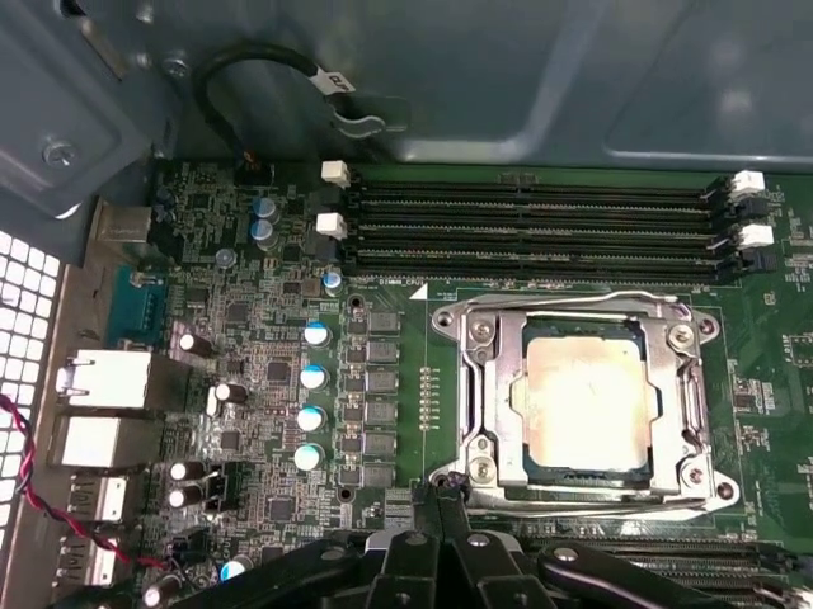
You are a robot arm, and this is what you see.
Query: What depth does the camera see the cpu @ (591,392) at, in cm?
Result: That's 16.9 centimetres.
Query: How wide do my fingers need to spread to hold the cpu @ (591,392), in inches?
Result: About 1.9 inches.
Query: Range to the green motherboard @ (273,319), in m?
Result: The camera is 0.184 metres from the green motherboard @ (273,319).
